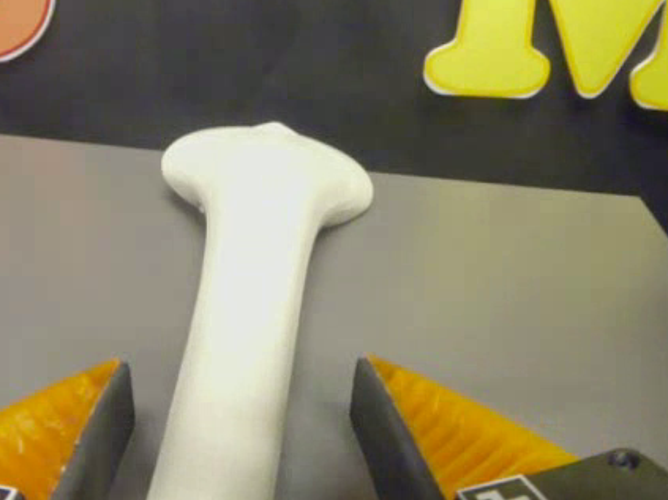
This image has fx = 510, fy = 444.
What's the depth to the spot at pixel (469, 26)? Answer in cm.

Approx. 37.6 centimeters

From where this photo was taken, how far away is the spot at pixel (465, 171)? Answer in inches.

Approx. 19.0 inches

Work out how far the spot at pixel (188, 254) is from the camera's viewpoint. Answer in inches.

Approx. 8.8 inches

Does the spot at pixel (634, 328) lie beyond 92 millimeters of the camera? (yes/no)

Yes

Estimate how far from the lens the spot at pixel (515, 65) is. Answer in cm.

Approx. 39.6 centimeters

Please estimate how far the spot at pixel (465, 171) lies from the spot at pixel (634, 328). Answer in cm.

Approx. 31.5 centimeters

